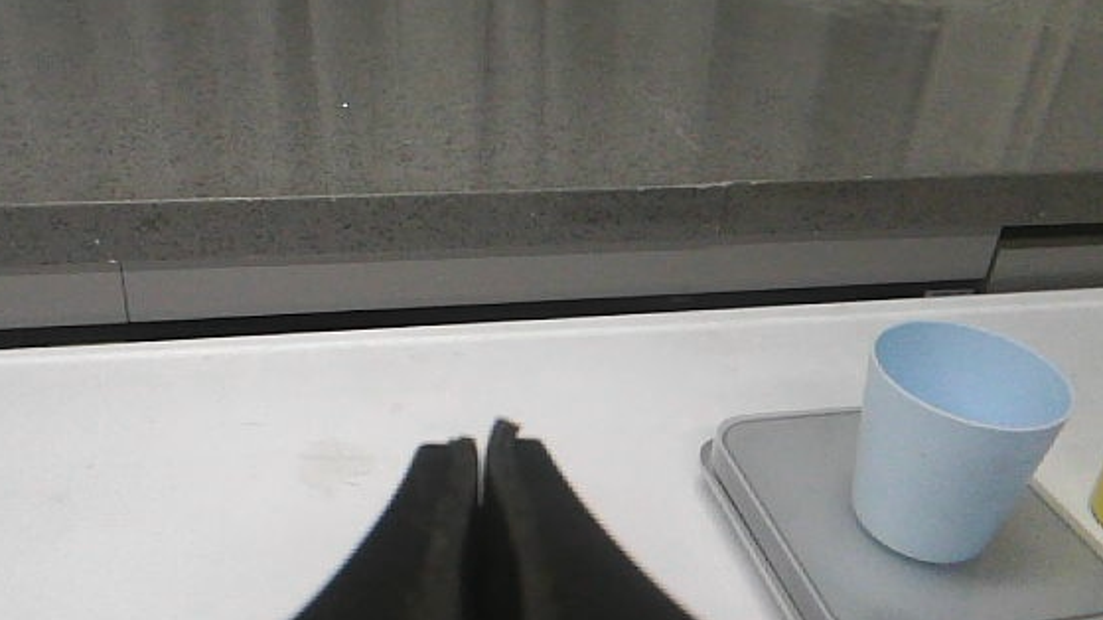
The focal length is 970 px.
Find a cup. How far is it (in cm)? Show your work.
Location: (948, 451)
Edges: (887, 546), (993, 334)
Size in the image = √((993 − 887)² + (546 − 334)²) = 237 px
True size ≈ 10.1 cm
Depth = focal length × true size ÷ size in the image = 970 × 10.1 ÷ 237 = 41.3 cm
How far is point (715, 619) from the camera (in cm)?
43.1
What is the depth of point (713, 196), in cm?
61.4
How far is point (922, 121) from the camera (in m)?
0.725
